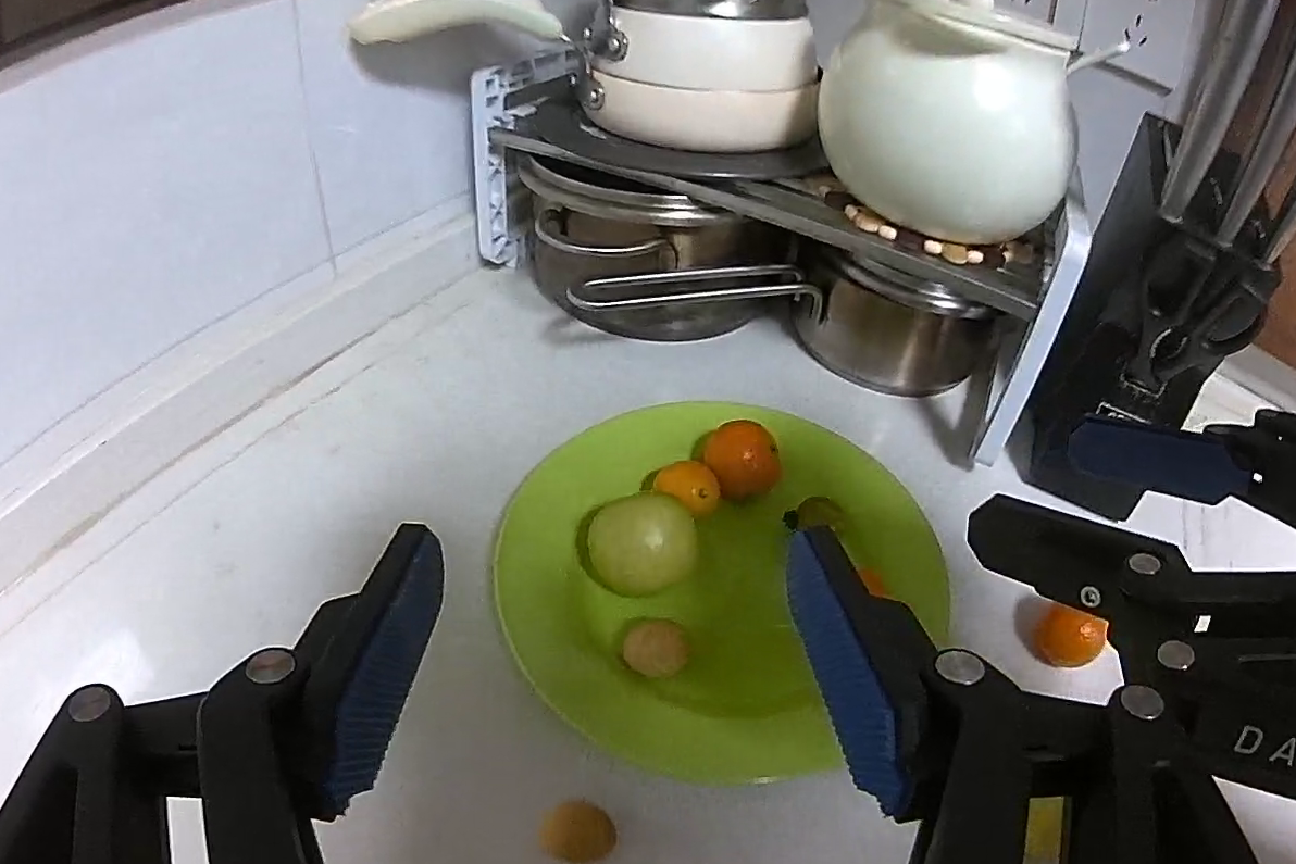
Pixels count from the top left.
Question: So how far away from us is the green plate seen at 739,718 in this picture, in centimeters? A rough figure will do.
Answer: roughly 25 cm

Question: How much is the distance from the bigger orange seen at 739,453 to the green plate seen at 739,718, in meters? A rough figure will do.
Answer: roughly 0.13 m

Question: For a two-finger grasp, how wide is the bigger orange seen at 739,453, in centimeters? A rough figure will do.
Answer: roughly 4 cm

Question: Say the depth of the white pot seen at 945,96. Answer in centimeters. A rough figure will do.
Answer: roughly 28 cm

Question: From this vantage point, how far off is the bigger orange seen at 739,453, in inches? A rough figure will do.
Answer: roughly 13 in

